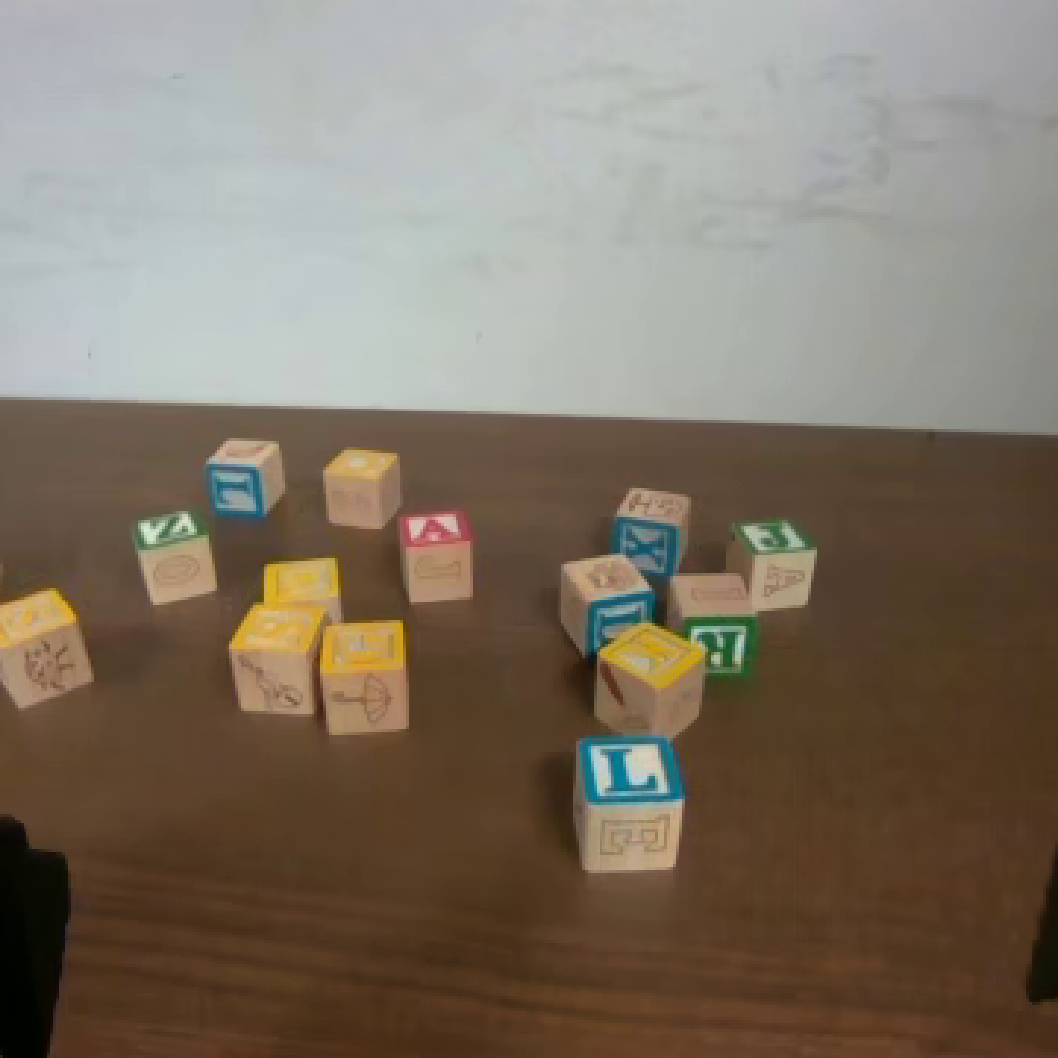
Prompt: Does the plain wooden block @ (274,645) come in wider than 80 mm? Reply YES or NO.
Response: NO

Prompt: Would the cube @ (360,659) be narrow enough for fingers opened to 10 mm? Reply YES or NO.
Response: NO

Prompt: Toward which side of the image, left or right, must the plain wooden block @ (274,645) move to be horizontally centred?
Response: Right

